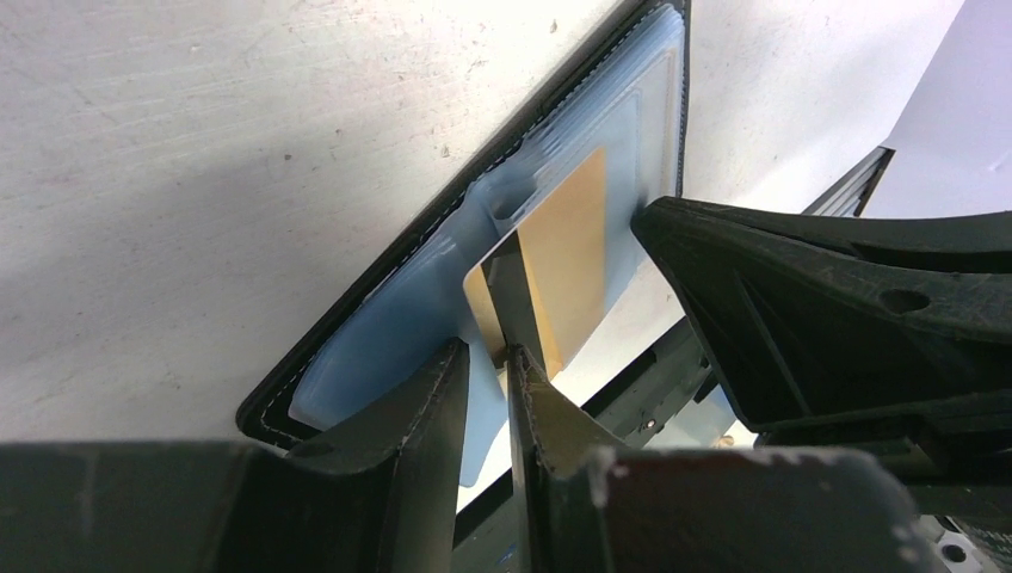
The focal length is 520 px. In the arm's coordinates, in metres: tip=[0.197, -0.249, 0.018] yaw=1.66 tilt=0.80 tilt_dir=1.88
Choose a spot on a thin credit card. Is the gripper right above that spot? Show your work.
Thin credit card: pixel (536, 281)
Going straight down, the gripper lands at: (481, 348)
Error right in the picture ≈ 0.021 m
Error up in the picture ≈ 0.013 m
Picture right, in the arm's axes = (cos(yaw), sin(yaw)) = (cos(1.66), sin(1.66)) = (-0.089, 0.996)
Picture up, in the arm's axes = (-sin(yaw), cos(yaw)) = (-0.996, -0.089)
Move = error right * picture right + error up * picture up = 0.021 * (-0.089, 0.996) + 0.013 * (-0.996, -0.089) = (-0.015, 0.020) m
Goal = tip + move = (0.197, -0.249) + (-0.015, 0.020) = (0.182, -0.229) m
Length of the move = sqrt((-0.015)^2 + 0.020^2) = 0.025 m
Lined up (within 0.02 m)? 0.025 >= 0.02, so no
